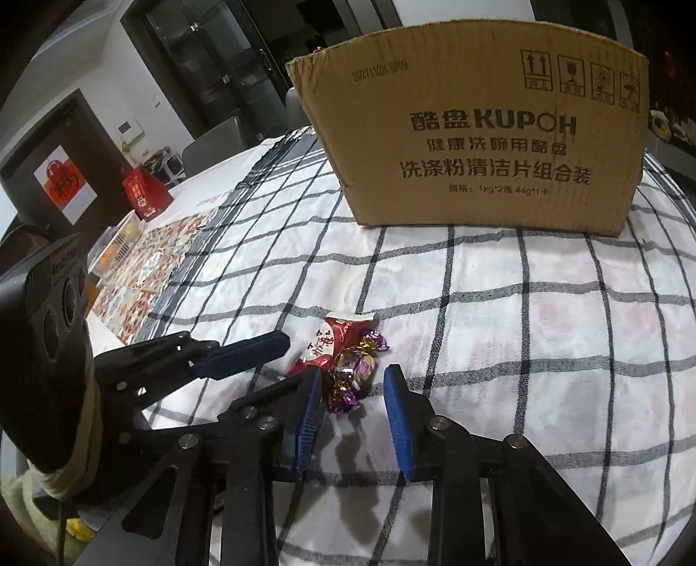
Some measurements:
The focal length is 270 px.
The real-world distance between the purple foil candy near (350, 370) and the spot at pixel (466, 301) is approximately 0.084 metres.
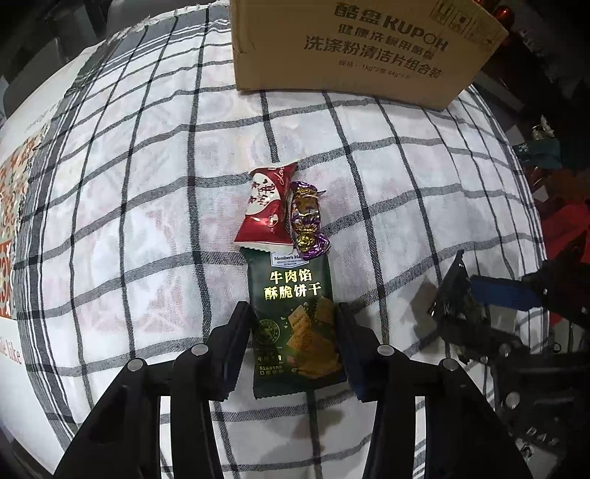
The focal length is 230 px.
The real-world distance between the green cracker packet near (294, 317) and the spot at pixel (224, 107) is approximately 0.172 metres.
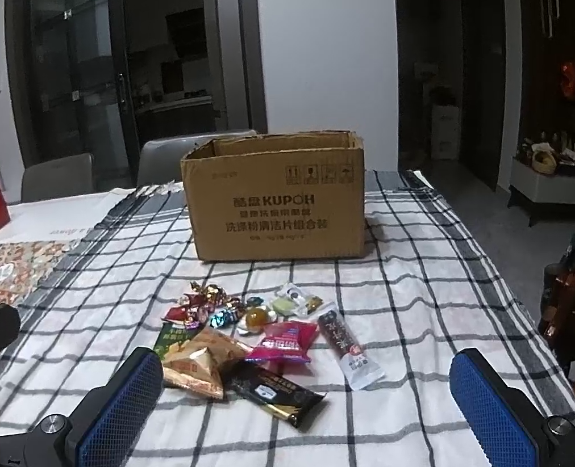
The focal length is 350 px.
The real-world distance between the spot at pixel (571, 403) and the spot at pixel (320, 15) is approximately 1.545 metres.
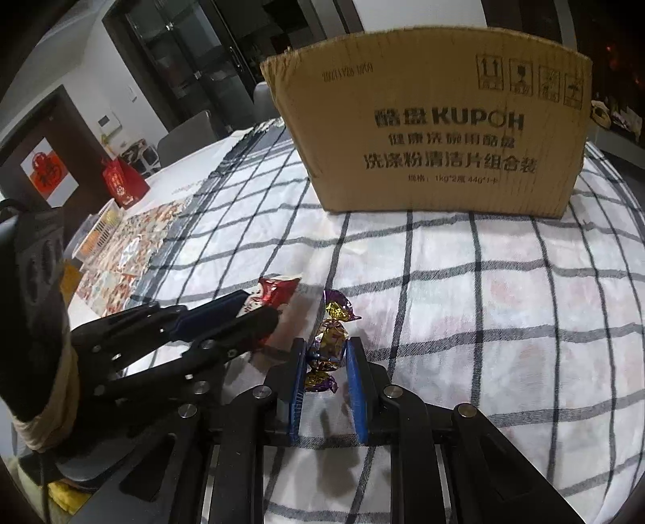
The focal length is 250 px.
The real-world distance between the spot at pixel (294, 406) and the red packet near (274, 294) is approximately 0.083 metres.
